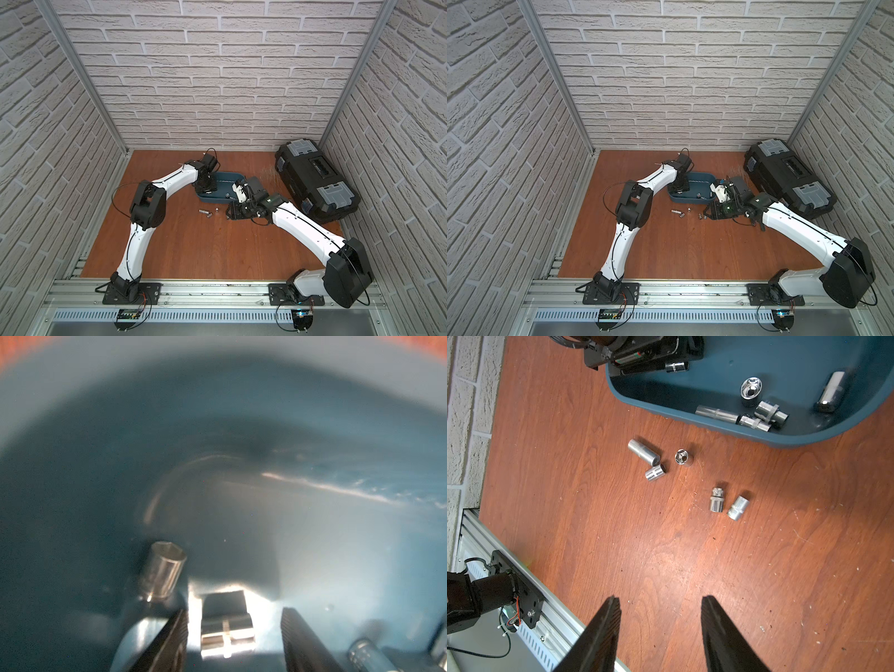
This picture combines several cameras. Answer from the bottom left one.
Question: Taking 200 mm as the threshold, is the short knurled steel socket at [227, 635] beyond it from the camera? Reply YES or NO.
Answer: NO

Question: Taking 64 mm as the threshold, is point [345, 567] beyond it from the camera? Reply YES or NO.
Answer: YES

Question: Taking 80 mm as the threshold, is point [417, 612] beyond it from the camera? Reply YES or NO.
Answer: YES

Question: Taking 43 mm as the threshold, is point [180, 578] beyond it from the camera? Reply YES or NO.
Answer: YES

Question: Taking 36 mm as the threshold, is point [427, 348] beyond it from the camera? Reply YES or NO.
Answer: YES

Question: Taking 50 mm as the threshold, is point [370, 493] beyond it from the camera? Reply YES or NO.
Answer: YES

